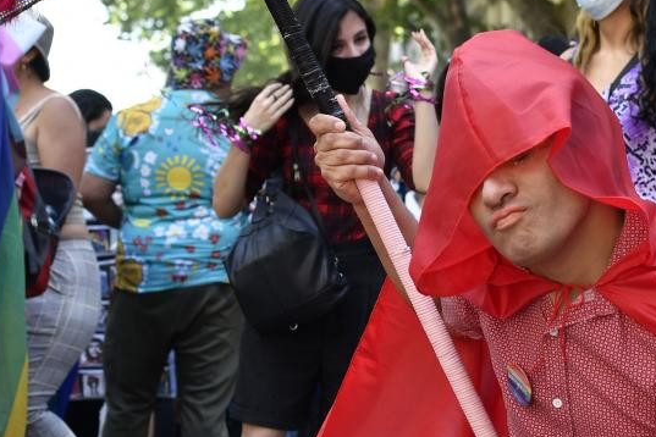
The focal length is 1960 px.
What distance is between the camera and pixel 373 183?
3.90 meters

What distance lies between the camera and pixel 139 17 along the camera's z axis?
4994 centimetres

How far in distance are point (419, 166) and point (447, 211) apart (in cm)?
253

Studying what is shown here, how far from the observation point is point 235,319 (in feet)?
29.1

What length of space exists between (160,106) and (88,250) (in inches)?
55.9

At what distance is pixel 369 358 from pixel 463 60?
82 cm

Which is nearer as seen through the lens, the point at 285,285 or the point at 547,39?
the point at 285,285

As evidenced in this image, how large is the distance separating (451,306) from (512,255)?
1.50ft

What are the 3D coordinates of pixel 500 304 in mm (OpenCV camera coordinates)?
(311, 155, 3536)

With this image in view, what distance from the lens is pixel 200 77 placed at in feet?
27.3

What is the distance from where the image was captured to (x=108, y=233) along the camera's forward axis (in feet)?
35.6

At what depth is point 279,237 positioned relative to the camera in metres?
5.98

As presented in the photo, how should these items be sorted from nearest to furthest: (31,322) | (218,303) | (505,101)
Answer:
(505,101)
(31,322)
(218,303)

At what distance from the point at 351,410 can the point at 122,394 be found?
5.12m

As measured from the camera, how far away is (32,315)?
7.31 meters

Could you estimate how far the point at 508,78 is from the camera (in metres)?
3.31

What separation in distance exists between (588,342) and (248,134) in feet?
8.72

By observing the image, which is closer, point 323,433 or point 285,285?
point 323,433

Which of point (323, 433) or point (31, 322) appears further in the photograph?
point (31, 322)

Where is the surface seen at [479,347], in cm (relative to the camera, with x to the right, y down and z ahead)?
(30, 25, 381)

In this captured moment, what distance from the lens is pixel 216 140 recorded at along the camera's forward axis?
20.1ft

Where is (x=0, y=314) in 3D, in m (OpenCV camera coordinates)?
(-1.02, 0.30, 6.15)

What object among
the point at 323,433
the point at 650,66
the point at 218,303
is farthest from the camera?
the point at 218,303
